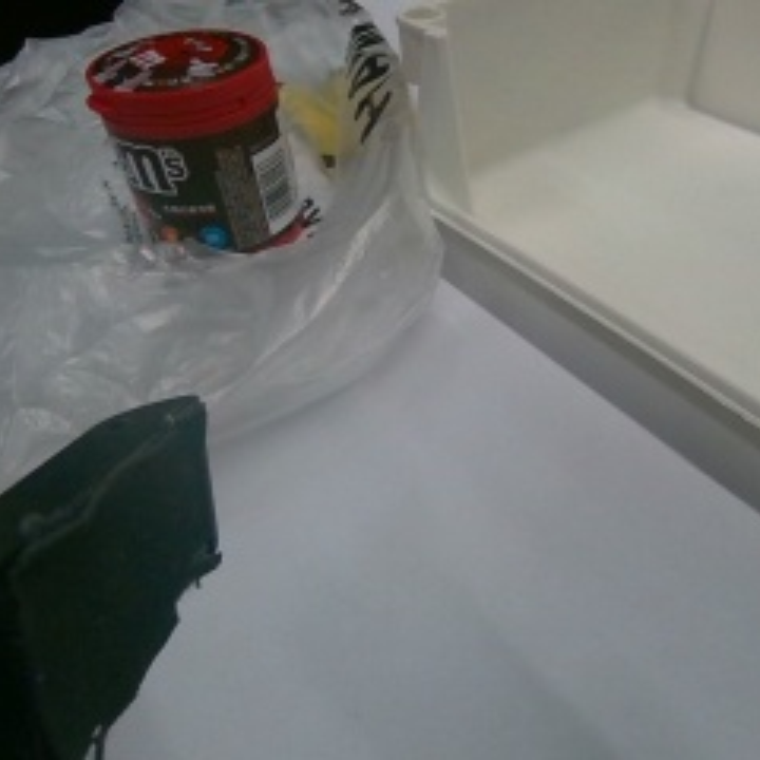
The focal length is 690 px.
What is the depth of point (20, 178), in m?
0.255
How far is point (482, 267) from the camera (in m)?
0.253
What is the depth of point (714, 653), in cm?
16.8
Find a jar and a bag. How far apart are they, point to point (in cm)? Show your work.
Jar: at (197, 144), depth ≈ 24.2 cm
Bag: at (1, 318), depth ≈ 21.5 cm
Gap across the image ≈ 8.2 cm
Depth gap = 24.2 − 21.5 = 2.7 cm
Distance = √(gap across the image² + depth gap²) = √(8.2² + 2.7²) = 8.6 cm
